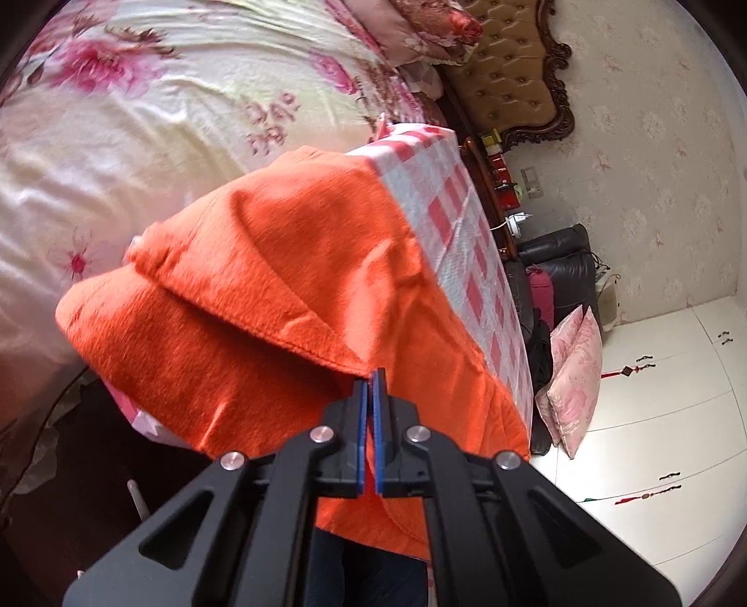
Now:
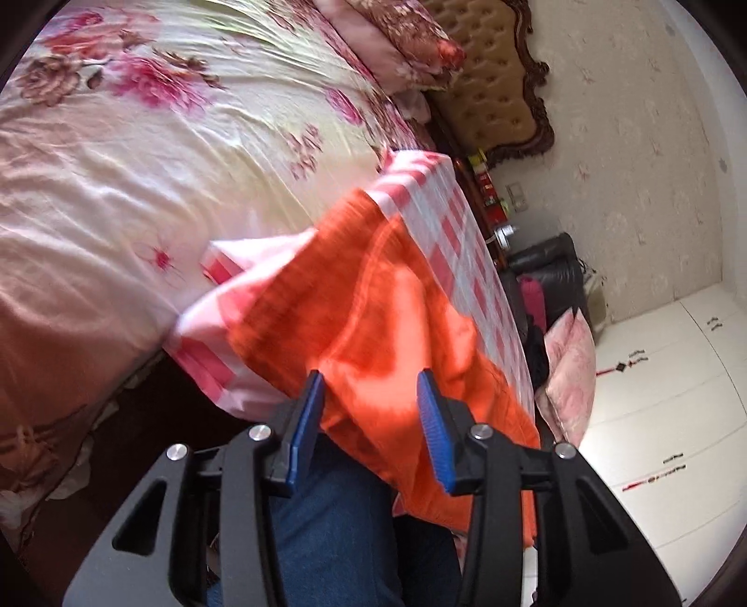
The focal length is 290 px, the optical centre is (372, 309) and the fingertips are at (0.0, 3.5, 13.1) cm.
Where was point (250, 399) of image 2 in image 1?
[162, 424]
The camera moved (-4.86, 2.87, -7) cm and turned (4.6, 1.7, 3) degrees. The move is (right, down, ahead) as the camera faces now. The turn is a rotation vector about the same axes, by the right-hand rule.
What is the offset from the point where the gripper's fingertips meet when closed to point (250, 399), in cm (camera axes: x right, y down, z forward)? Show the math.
In image 1: (162, 424)
Lens distortion: too large to triangulate
Estimated depth ≈ 21.5 cm
Right of the camera ≈ -10.0 cm
Down from the camera ≈ 7.4 cm
From the fingertips = (right, down, depth) - fingertips = (-10.0, 7.4, 21.5) - (0.0, 3.5, 13.1) = (-10.0, 3.9, 8.4) cm
Between the fingers? no
